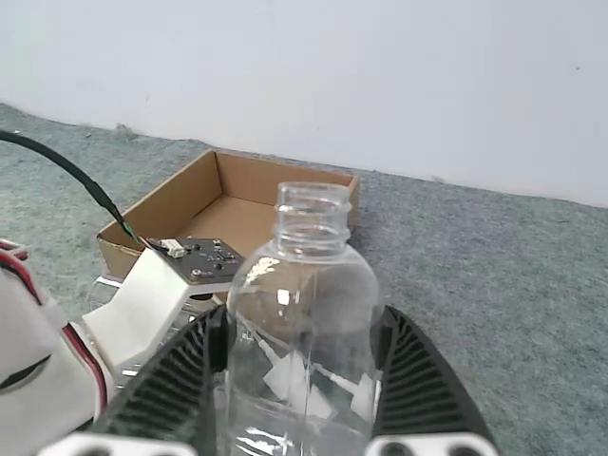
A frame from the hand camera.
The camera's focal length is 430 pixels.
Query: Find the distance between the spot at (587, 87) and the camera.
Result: 380 mm.
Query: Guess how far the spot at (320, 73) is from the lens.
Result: 449 mm.
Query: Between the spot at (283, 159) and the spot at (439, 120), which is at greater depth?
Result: The spot at (283, 159).
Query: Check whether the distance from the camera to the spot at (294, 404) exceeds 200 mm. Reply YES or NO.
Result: NO.
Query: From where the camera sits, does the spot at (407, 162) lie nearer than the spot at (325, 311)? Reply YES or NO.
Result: NO.
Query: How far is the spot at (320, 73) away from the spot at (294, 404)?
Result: 393 mm.
